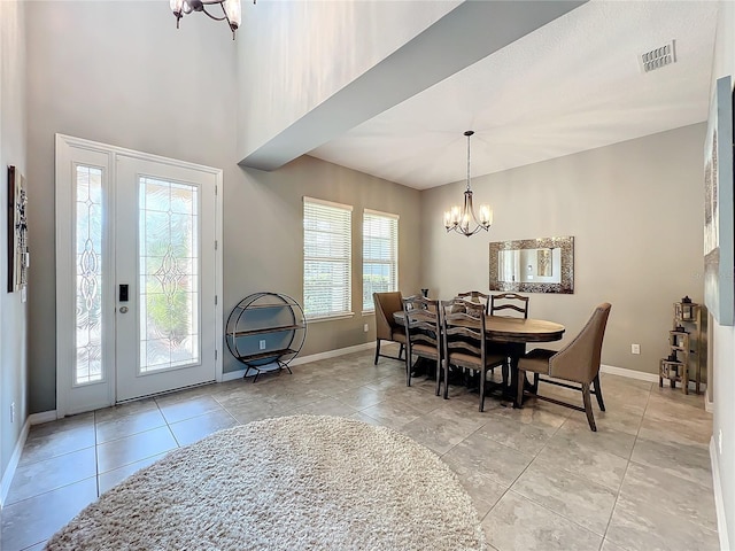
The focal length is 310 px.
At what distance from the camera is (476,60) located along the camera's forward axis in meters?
2.00

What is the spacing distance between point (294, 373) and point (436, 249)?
11.5 feet

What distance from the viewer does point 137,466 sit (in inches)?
83.1

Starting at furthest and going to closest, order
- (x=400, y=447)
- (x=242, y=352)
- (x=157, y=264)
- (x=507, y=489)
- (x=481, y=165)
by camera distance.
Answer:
(x=481, y=165) → (x=242, y=352) → (x=157, y=264) → (x=400, y=447) → (x=507, y=489)

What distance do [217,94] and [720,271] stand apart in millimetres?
4515

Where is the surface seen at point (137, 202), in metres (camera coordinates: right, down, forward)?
(-2.31, -0.73, 3.15)

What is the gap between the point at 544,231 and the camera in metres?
4.63

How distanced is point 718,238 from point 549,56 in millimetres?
1971

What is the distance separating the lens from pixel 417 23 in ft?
5.89

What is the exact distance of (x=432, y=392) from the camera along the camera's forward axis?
3.44 meters

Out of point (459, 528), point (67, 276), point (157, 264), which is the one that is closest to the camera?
point (459, 528)

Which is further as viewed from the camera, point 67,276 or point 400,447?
point 67,276

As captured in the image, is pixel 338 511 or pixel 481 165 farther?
pixel 481 165

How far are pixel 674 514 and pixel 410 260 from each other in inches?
189

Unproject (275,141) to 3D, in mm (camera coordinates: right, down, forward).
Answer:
(-959, -1388, 3250)

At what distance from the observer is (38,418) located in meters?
2.69

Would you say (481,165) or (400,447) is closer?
(400,447)

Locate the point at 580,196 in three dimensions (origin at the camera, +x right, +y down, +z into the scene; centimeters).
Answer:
(293, -108, 431)

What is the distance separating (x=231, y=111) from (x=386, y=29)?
2.54 m

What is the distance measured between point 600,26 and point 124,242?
4.31 meters

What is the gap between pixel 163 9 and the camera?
10.8 feet

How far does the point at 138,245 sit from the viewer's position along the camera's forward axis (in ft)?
10.3

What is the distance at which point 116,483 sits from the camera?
1938 millimetres
